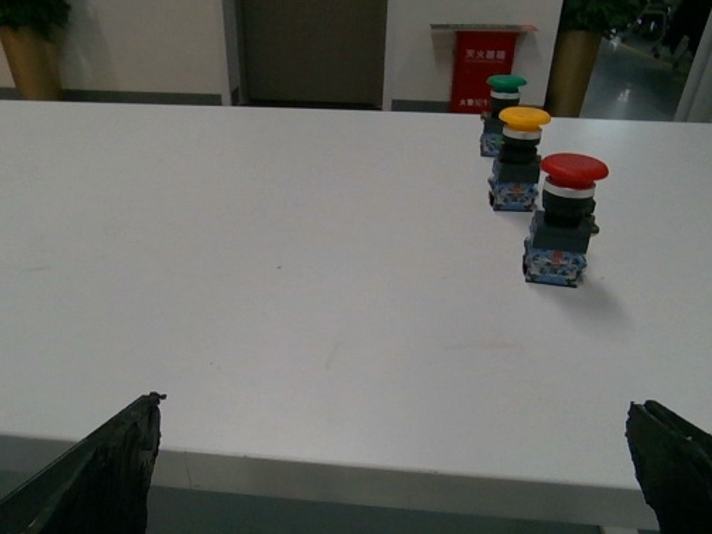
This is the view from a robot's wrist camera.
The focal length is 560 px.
(1) What's the distance from my viewpoint to the red-capped switch at (564, 221) (centimeters)? Answer in JSON.
Solution: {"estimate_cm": 33.6}
(2) State how much farther from the camera the green-capped switch at (506, 85) is than the yellow button at (520, 157). (Unit: centimeters) Answer in JSON.
Solution: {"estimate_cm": 11.3}
(3) Tell which is farther away: the white table at (239, 267) or the point at (497, 462). Answer in JSON.
Solution: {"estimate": "white table at (239, 267)"}
(4) What's the distance from my viewpoint to the point at (137, 239) (centimeters)? Answer in JSON.
Solution: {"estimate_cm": 40.7}
